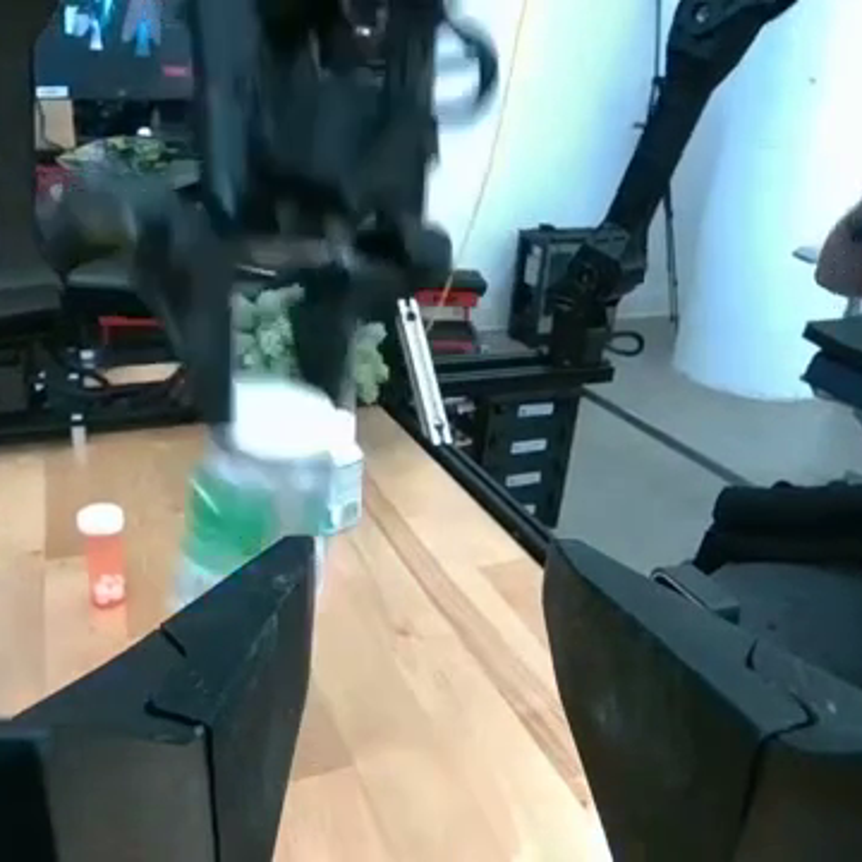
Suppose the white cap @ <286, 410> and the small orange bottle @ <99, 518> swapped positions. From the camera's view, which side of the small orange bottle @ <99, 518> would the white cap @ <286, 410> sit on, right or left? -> left
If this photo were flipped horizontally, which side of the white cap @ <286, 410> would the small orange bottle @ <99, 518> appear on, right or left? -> right
